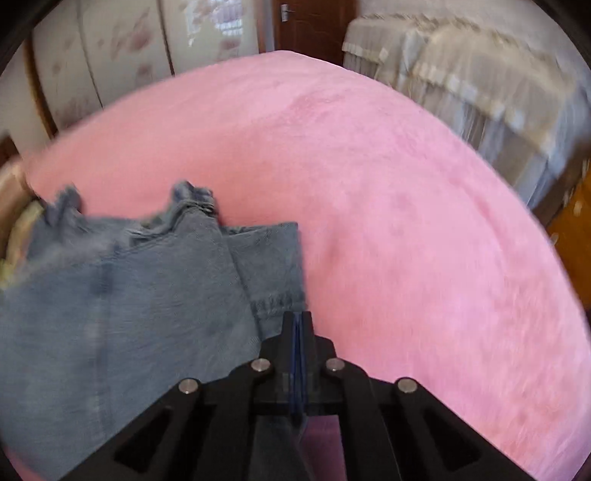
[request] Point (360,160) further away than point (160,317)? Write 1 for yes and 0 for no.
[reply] 1
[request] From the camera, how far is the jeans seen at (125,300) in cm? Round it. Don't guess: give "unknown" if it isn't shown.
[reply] About 13 centimetres from the camera.
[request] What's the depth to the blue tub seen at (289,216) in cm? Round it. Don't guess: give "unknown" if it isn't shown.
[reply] unknown
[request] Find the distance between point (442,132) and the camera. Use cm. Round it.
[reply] Somewhere near 27 centimetres.
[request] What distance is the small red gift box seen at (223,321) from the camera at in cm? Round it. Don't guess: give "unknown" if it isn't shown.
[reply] unknown
